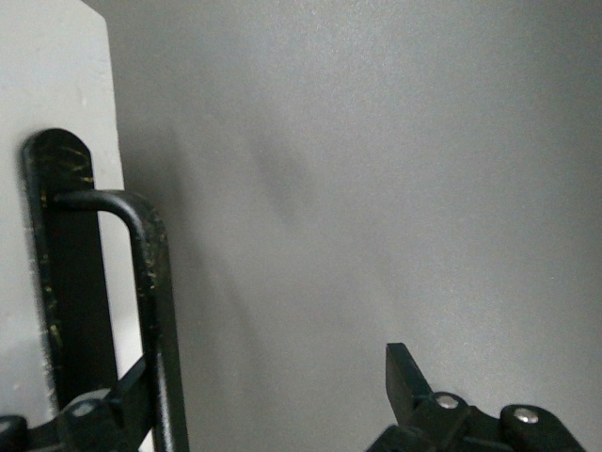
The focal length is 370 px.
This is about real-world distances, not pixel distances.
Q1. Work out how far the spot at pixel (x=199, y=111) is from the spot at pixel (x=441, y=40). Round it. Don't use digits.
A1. eighteen centimetres

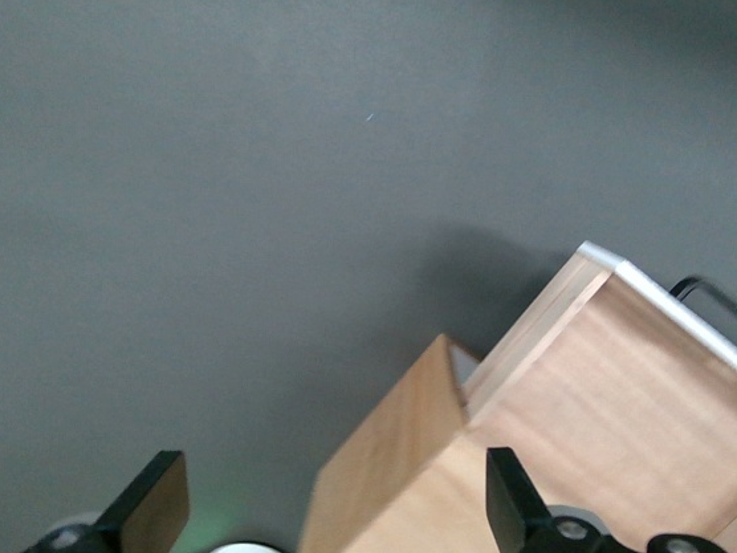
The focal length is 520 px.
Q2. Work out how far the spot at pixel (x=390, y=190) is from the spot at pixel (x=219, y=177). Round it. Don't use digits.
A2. nineteen centimetres

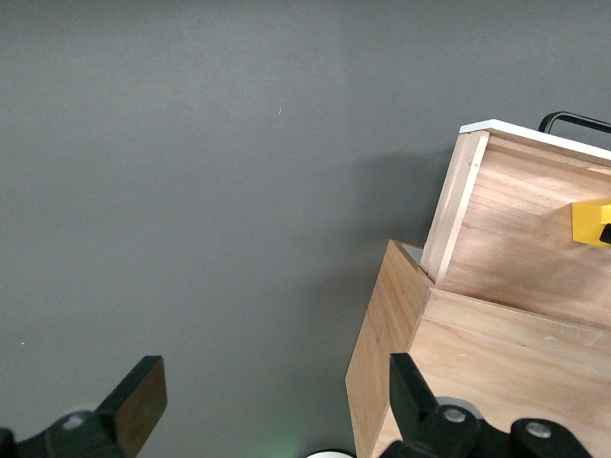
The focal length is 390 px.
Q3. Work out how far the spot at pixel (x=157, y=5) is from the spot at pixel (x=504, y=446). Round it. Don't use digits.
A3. sixty-one centimetres

